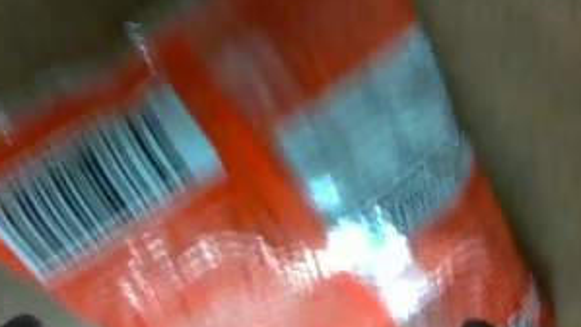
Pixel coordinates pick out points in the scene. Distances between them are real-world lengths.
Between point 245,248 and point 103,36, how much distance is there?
0.057m

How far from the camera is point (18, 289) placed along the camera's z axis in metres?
0.159

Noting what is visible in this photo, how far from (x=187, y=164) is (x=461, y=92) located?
0.073 metres

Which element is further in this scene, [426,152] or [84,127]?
[426,152]

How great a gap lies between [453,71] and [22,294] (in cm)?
12.2

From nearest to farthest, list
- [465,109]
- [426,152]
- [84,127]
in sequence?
[84,127], [426,152], [465,109]

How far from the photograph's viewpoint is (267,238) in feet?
0.429

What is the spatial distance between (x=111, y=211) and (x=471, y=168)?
0.084 metres

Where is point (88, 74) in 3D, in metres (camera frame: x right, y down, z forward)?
(-0.046, -0.020, 0.141)

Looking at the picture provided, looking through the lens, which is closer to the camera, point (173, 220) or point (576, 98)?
point (173, 220)

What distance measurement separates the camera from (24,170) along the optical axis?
11.8 centimetres

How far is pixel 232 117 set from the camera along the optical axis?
12.1 cm

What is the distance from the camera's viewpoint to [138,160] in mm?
120

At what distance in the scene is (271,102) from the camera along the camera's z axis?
0.122m

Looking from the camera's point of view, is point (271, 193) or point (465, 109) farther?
point (465, 109)

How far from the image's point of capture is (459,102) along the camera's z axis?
0.158 meters

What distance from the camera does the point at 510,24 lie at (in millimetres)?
153

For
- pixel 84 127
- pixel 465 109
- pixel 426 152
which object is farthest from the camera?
pixel 465 109

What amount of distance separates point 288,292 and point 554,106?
0.272ft

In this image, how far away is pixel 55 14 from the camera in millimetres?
135

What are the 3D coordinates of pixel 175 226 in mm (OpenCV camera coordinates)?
(-23, 12, 125)

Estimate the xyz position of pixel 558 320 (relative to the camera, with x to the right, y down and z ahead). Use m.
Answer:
(0.077, 0.045, 0.189)
